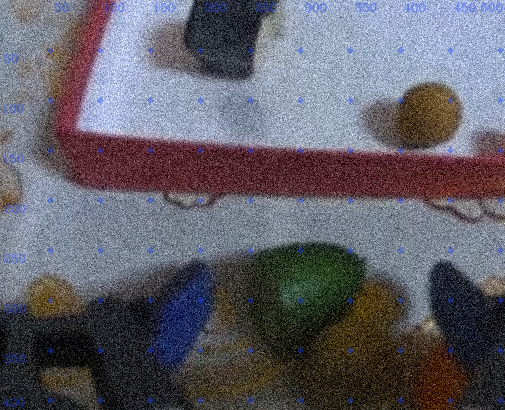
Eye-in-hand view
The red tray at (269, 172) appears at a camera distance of 17.7cm.
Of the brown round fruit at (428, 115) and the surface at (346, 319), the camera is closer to the surface at (346, 319).
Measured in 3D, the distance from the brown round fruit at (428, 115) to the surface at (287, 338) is 10.1cm.
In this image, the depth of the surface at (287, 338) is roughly 15.0cm.
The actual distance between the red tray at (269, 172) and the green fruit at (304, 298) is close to 4.9cm.
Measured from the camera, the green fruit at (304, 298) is 14.8cm away.
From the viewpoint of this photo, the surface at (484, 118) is 21.9cm away.
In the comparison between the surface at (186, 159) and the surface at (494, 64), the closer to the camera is the surface at (186, 159).
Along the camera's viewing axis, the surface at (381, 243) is 18.5cm out.
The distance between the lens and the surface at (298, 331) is 14.8cm.
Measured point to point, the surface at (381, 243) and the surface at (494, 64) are 12.5cm apart.
